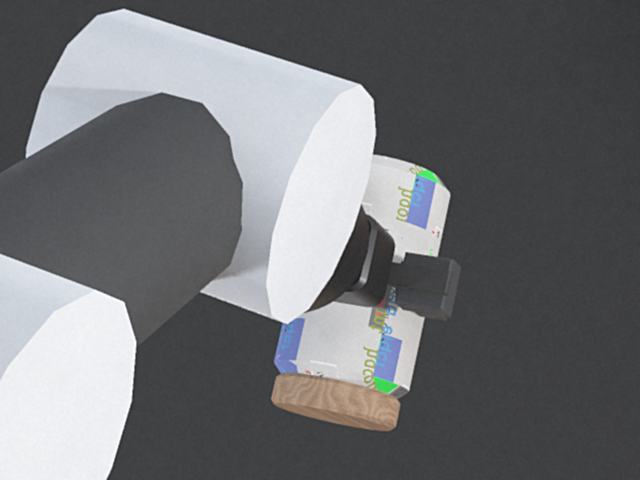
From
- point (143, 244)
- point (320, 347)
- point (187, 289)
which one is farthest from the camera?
point (320, 347)

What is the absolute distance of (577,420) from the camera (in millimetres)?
2231

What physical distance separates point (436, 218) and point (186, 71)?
0.830ft

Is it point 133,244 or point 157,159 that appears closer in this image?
point 133,244

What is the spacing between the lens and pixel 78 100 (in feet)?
2.037

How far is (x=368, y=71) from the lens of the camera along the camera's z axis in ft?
9.034

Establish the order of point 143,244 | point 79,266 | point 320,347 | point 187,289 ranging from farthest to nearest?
point 320,347
point 187,289
point 143,244
point 79,266

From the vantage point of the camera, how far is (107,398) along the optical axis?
477 millimetres

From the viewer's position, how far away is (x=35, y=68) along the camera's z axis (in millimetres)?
2734

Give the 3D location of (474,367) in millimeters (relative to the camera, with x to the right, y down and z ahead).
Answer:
(203, 168, 2293)

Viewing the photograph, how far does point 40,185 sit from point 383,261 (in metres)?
0.275

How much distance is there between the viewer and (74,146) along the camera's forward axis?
1.825ft

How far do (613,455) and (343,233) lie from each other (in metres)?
1.583

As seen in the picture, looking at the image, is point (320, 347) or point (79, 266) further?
point (320, 347)

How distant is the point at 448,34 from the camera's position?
9.292 feet

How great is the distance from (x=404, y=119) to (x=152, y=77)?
6.763 ft

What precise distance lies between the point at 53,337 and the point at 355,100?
0.228 m

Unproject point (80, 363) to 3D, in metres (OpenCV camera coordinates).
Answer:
(-0.062, 0.032, 0.453)

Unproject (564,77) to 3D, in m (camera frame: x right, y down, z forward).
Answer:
(0.387, -0.257, 2.757)

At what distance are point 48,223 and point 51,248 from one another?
11mm

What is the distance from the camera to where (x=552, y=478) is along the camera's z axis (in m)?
2.160

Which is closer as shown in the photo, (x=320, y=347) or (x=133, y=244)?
(x=133, y=244)

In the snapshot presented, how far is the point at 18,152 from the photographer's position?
258.4 cm
